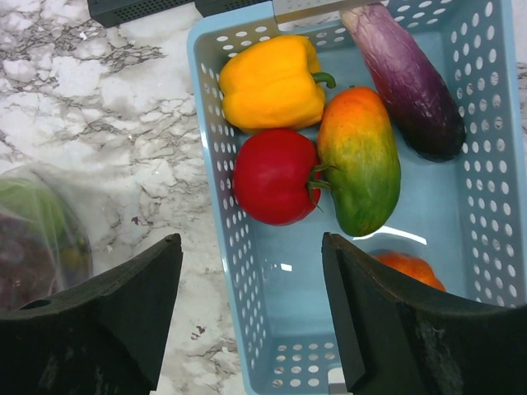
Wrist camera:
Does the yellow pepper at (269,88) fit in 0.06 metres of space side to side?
No.
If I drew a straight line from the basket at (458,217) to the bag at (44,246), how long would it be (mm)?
365 millimetres or so.
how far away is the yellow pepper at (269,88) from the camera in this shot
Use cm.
23.9 centimetres.
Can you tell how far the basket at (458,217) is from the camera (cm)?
29.0 centimetres.
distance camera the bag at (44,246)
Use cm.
The bag at (44,246) sits about 27.4 centimetres away.
